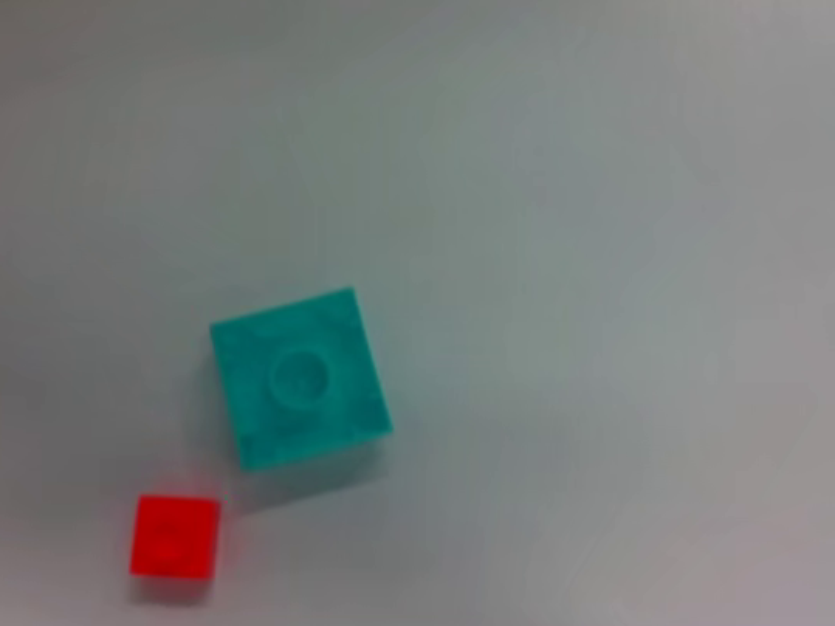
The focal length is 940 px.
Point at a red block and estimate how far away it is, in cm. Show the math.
Location: (175, 535)
Opposite edges: (131, 534), (218, 541)
Apparent span = sqrt((218 - 131)**2 + (541 - 534)**2) = 87 px
Real span ~ 1.8 cm
Depth = focal length * real span / apparent span = 940 * 1.8 / 87 = 19.4 cm
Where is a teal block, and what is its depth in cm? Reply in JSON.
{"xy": [301, 397], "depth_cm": 20.4}
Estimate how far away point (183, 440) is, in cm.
20.9
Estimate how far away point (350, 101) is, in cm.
22.8
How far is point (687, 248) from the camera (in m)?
0.216
